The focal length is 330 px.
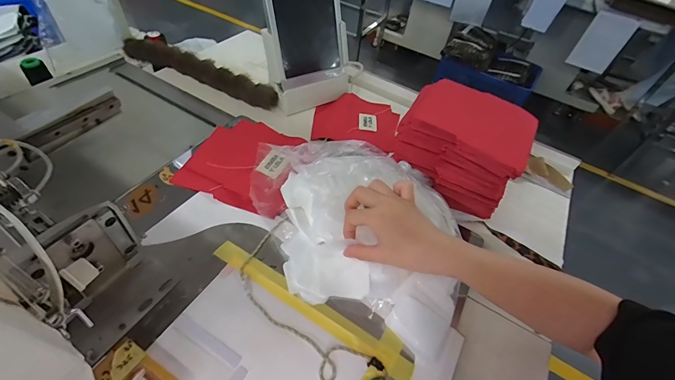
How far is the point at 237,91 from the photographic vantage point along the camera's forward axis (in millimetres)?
623

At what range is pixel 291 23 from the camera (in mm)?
557

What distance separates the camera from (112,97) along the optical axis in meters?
0.495

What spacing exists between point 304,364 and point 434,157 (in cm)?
32.6

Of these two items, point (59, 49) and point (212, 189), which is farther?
point (59, 49)

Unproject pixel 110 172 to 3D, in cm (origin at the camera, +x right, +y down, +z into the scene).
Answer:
(-32.8, -2.5, 47.3)

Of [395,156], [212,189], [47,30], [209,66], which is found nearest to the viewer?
[212,189]

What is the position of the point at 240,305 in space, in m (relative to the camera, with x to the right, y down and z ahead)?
(-0.109, 0.130, 0.370)

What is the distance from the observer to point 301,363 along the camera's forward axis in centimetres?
34.0

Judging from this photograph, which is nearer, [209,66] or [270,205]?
[270,205]

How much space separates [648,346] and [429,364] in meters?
0.194

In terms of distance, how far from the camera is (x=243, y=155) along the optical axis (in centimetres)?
51.1

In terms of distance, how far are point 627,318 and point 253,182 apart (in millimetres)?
431

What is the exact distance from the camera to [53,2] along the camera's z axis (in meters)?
0.706

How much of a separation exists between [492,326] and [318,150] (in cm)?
31.8

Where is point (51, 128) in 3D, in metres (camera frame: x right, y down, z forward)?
(-0.388, -0.083, 0.444)

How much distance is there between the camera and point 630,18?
6.474ft

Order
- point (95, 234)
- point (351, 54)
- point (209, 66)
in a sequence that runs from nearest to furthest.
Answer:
point (95, 234), point (209, 66), point (351, 54)

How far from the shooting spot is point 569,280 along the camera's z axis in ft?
1.164

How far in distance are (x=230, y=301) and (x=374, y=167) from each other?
236 mm

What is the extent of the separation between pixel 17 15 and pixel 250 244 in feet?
4.118

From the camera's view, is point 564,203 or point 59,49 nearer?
point 564,203

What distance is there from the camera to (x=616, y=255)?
1.636m
